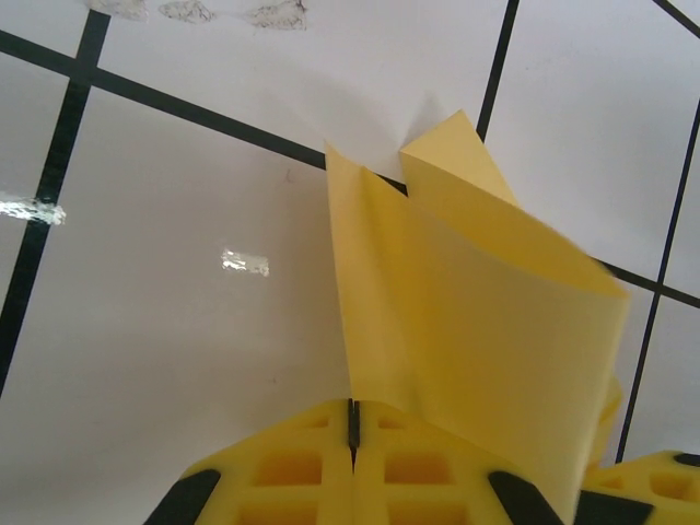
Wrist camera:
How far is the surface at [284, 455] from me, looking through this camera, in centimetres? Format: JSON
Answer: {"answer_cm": 7.0}
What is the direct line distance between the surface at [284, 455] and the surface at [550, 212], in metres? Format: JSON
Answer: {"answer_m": 0.116}
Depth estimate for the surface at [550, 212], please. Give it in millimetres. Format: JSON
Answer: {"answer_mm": 142}
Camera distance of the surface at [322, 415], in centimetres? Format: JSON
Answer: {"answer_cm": 8.3}
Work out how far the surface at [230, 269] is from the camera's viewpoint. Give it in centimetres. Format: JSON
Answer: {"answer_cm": 10.3}
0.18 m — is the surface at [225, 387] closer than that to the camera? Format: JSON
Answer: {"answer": true}
